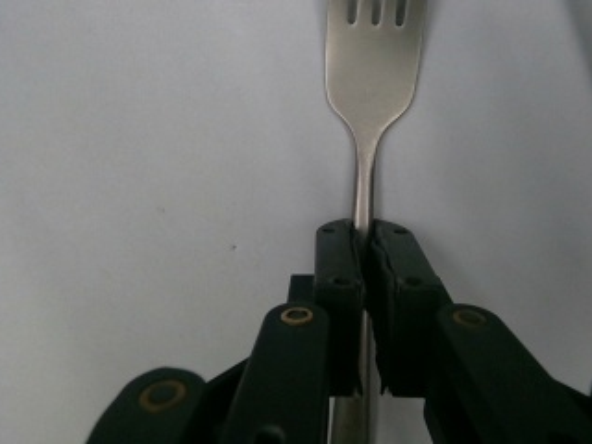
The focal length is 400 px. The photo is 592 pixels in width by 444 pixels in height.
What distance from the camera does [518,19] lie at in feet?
0.311

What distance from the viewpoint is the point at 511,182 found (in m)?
0.100

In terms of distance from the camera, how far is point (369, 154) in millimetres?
101

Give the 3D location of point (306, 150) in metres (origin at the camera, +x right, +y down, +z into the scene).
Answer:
(0.003, -0.018, 0.104)

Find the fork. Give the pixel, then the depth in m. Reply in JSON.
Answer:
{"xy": [369, 63], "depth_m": 0.098}

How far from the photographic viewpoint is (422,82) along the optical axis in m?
0.099

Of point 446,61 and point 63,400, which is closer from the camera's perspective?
point 446,61

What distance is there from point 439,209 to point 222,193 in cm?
5.7

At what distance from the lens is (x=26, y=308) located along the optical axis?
11.6cm

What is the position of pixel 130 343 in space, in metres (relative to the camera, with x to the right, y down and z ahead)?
(-0.046, 0.034, 0.115)

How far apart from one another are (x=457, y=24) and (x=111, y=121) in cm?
9.1

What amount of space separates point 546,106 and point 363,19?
2.00 inches

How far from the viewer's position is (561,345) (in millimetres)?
105

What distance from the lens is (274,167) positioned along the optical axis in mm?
105

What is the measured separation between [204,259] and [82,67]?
58mm

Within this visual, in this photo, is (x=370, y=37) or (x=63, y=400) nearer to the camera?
(x=370, y=37)

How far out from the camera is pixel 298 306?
6.9 cm
